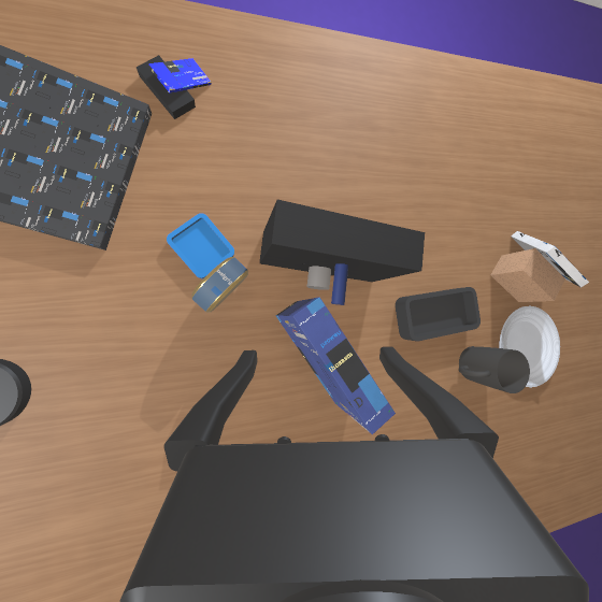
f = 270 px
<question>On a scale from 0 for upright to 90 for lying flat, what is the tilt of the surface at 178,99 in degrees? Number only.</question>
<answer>89</answer>
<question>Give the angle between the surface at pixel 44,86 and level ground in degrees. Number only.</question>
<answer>0</answer>
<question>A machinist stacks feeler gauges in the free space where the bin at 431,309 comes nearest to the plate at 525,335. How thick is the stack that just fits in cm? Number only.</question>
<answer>7.4</answer>
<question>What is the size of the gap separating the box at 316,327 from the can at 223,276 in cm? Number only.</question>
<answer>7.7</answer>
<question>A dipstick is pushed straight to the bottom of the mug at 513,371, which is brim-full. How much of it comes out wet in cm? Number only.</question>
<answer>8.0</answer>
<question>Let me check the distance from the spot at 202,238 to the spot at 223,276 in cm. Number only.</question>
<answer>11.0</answer>
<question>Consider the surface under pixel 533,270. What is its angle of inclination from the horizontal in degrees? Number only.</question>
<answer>1</answer>
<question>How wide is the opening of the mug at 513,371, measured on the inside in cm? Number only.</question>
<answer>7.3</answer>
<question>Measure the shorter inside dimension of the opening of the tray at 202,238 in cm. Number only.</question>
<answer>5.8</answer>
